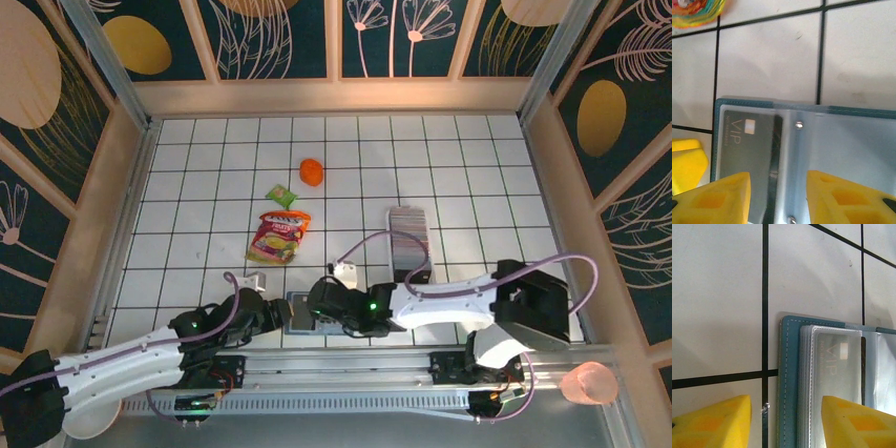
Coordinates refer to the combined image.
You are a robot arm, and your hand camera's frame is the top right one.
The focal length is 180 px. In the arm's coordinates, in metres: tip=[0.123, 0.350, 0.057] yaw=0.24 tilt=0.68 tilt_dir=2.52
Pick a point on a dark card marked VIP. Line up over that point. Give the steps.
Dark card marked VIP: at (746, 154)
Spot straight below the gripper: (803, 164)
Offset right in the picture ≈ -0.046 m
Offset up in the picture ≈ 0.004 m
Picture right, in the arm's axes = (cos(yaw), sin(yaw)) = (cos(0.24), sin(0.24)) = (0.971, 0.238)
Picture up, in the arm's axes = (-sin(yaw), cos(yaw)) = (-0.238, 0.971)
Move = offset right × picture right + offset up × picture up = -0.046 × (0.971, 0.238) + 0.004 × (-0.238, 0.971) = (-0.046, -0.007) m
New position = tip + move = (0.123, 0.350) + (-0.046, -0.007) = (0.077, 0.343) m
Distance to move = √((-0.046)² + (-0.007)²) = 0.047 m
Lined up to begin with (within 0.02 m)? 0.047 ≥ 0.02, so no
